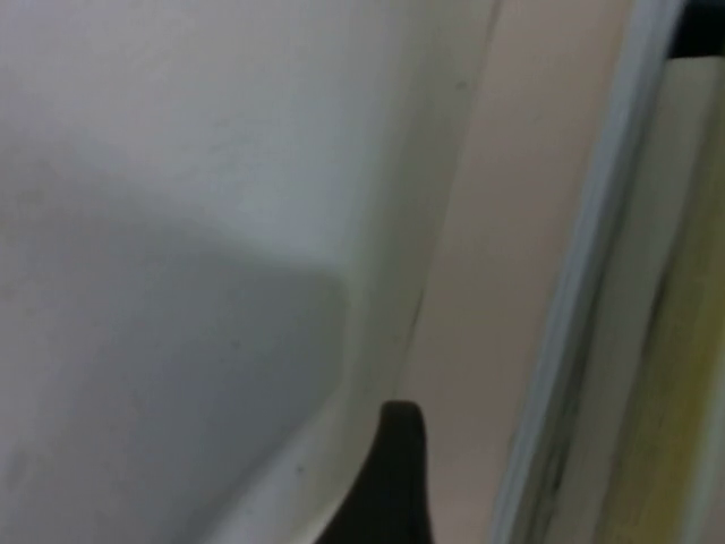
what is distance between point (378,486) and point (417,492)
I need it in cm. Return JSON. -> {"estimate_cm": 0.5}
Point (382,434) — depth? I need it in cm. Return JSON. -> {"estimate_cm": 9.8}
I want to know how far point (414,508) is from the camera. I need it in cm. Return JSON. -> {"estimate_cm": 7.9}
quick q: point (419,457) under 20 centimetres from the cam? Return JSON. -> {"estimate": true}
